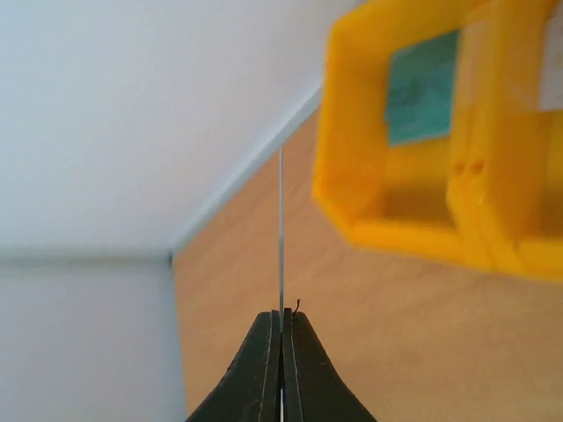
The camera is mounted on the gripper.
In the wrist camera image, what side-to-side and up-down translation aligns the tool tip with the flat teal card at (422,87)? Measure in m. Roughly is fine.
right 0.11m and up 0.04m
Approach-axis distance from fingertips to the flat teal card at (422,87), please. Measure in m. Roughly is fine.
around 0.21m
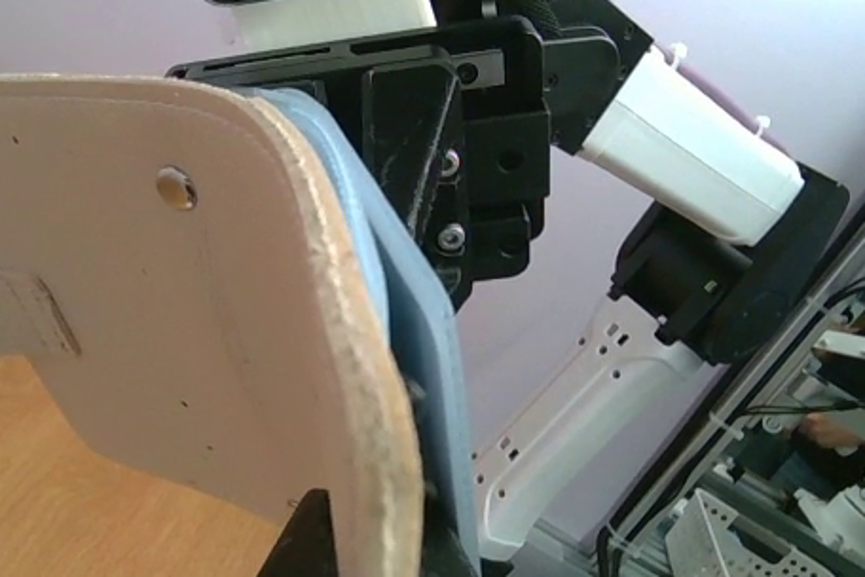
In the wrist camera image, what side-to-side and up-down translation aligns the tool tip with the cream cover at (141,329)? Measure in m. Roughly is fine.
left 0.04m and up 0.01m
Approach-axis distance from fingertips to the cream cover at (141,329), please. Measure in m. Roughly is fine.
around 0.04m
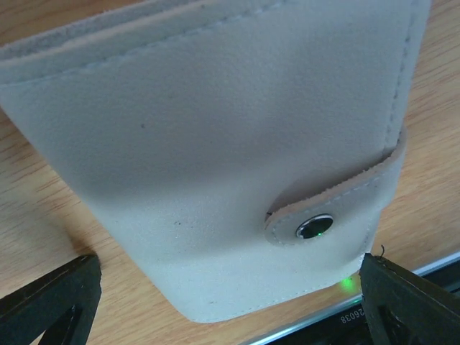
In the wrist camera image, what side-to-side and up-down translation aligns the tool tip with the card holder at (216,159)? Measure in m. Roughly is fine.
left 0.00m and up 0.05m
